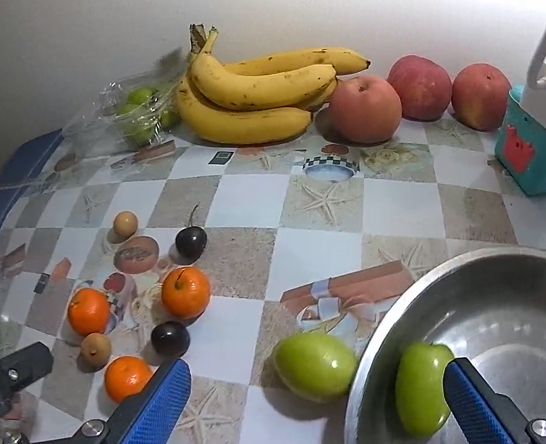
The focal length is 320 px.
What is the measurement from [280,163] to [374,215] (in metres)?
0.109

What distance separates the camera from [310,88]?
12.00 inches

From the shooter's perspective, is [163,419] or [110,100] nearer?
[163,419]

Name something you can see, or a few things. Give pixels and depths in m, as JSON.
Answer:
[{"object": "steel bowl", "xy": [501, 256], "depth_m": 0.173}]

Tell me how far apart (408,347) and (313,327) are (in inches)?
2.64

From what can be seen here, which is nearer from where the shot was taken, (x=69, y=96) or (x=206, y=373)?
(x=206, y=373)

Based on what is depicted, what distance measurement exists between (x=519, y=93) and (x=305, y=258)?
0.803ft

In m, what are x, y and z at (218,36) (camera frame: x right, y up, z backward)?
(-0.083, 0.261, -0.394)

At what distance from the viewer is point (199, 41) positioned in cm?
34.2

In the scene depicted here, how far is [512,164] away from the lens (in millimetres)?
250

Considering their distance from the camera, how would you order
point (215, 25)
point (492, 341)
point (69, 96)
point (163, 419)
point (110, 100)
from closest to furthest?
point (163, 419) → point (492, 341) → point (215, 25) → point (110, 100) → point (69, 96)

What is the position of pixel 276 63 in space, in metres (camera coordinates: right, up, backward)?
(-0.001, 0.179, -0.333)

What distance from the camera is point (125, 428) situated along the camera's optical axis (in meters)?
0.066

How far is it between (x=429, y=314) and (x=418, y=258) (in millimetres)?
57

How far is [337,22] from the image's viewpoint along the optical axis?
0.348 metres

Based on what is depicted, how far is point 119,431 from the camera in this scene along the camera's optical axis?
0.210 feet

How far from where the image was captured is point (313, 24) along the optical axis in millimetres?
357

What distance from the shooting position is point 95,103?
44.9cm
